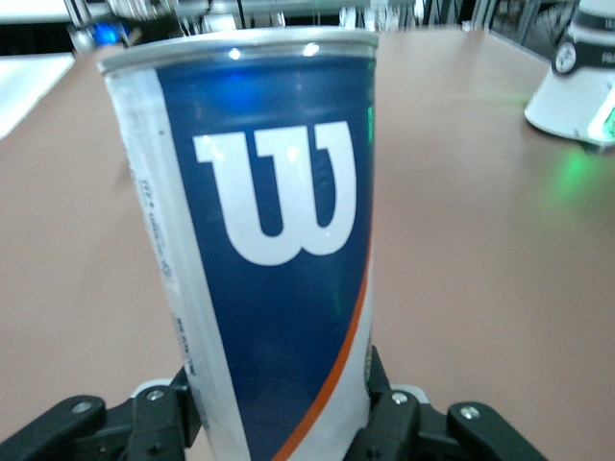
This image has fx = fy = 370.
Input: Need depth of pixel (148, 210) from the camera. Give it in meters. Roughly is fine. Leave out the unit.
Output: 0.09
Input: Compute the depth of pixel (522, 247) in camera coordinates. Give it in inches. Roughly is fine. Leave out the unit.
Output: 17
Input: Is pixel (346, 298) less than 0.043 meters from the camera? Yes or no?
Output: No.
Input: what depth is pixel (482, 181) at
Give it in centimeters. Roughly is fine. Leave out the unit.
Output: 55
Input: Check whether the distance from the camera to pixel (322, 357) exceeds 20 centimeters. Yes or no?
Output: No.
